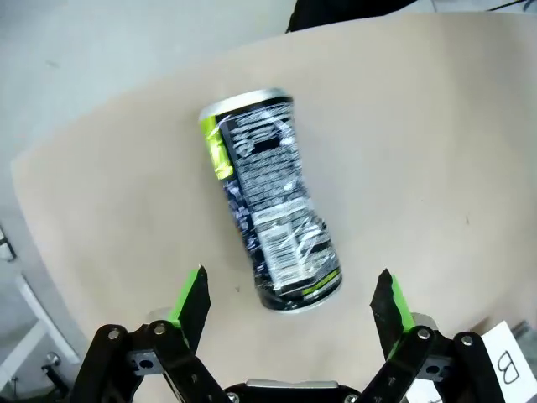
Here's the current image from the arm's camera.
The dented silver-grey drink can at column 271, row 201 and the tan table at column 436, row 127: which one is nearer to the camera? dented silver-grey drink can
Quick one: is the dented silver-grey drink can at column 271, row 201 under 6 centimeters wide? Yep.
